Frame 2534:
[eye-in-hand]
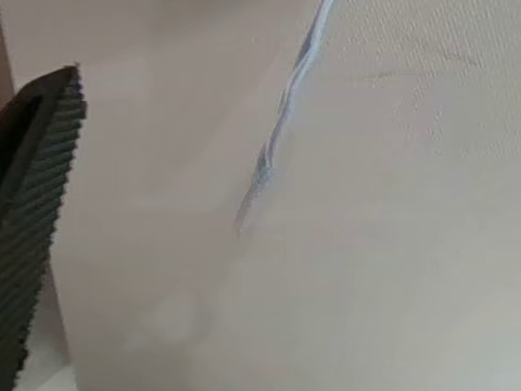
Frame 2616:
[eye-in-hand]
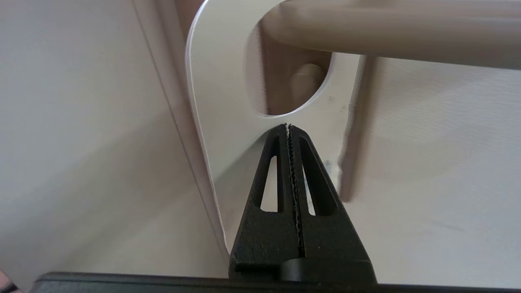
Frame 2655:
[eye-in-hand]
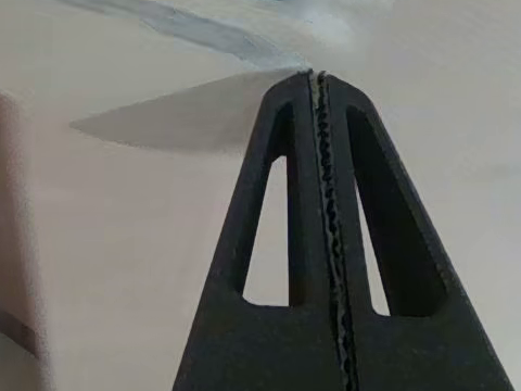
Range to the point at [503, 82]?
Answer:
Maybe 18.5 cm.
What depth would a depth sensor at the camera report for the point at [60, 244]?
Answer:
31.7 cm, roughly.
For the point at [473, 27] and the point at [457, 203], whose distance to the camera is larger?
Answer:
That would be the point at [457, 203].
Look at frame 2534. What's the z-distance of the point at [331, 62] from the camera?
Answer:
Its depth is about 26.3 cm.
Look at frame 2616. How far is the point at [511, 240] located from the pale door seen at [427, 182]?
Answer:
~7.1 cm
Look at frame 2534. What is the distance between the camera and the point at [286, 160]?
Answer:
It's roughly 32.7 cm from the lens.
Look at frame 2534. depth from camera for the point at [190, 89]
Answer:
Maybe 30.8 cm.
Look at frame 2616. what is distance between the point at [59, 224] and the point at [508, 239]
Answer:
Around 62.3 cm, point to point.
